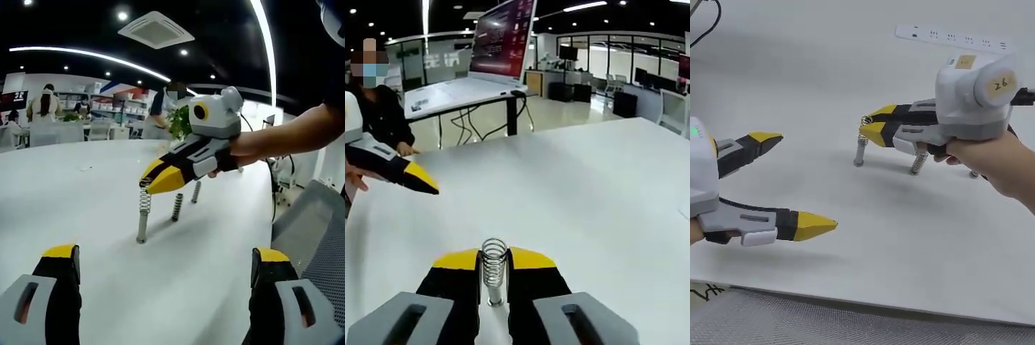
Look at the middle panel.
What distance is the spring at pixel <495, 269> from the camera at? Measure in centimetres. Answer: Around 11.8 centimetres
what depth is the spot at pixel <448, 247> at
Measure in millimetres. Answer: Around 226 millimetres
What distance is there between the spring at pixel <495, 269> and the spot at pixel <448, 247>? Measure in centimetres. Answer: Around 13.4 centimetres
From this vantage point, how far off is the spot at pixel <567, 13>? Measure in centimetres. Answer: Around 396.8 centimetres
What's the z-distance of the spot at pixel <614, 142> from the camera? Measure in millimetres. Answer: Around 542 millimetres
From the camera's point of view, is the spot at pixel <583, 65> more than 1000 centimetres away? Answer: No
